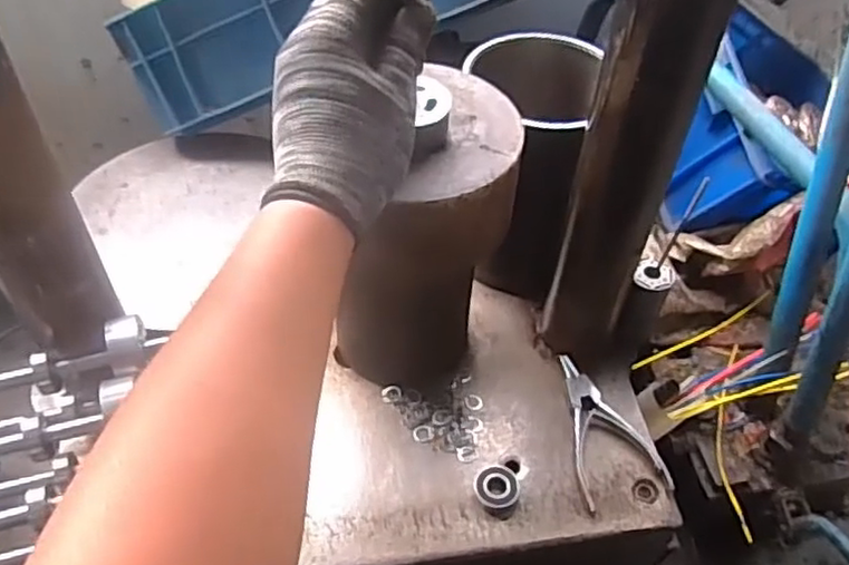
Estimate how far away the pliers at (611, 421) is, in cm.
57.9
